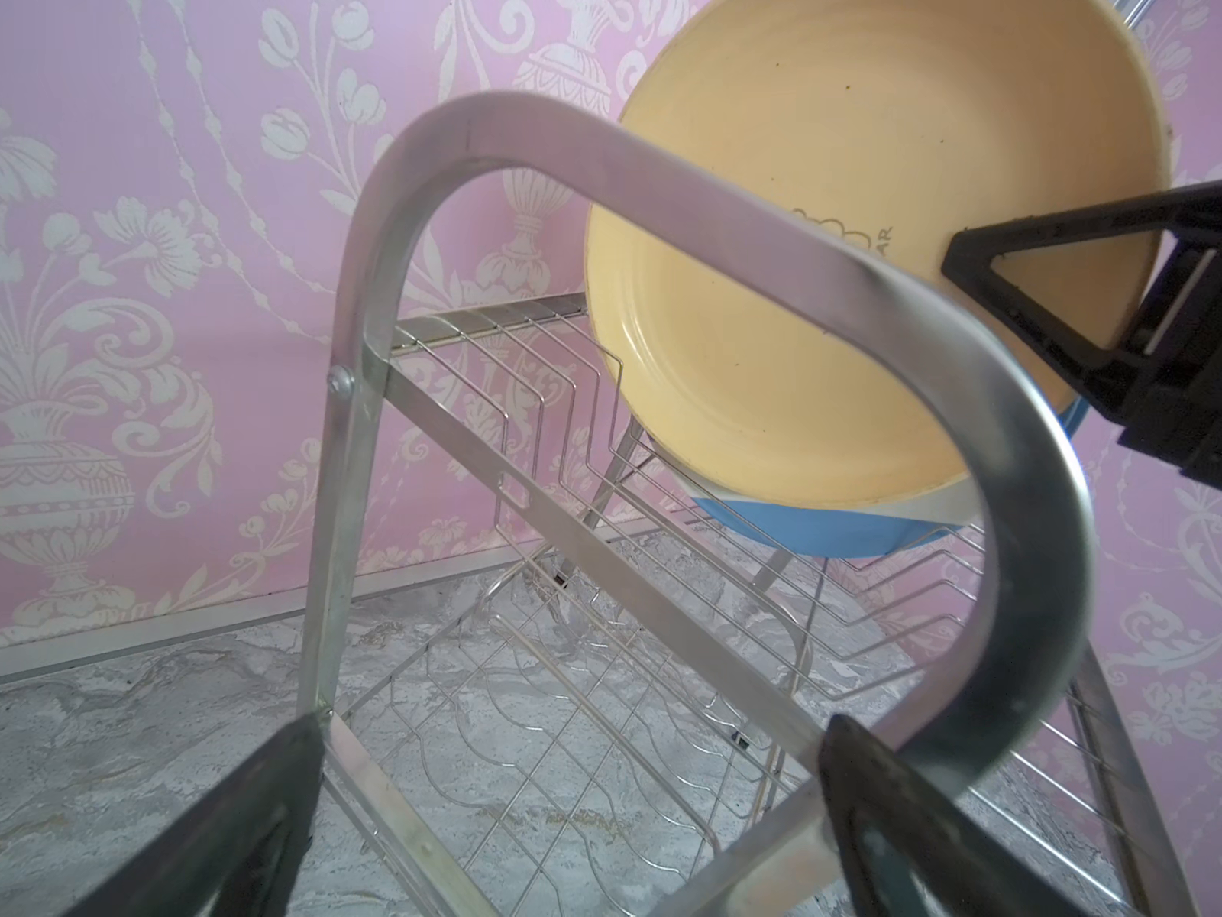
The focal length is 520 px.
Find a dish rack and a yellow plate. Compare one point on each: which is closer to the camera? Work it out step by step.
Dish rack: at (573, 762), depth ≈ 43.0 cm
Yellow plate: at (909, 119), depth ≈ 18.9 cm
Depths: 18.9 < 43.0
Answer: yellow plate
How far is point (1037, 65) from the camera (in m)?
0.162
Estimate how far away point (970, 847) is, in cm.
6.5
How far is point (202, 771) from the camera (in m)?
0.338
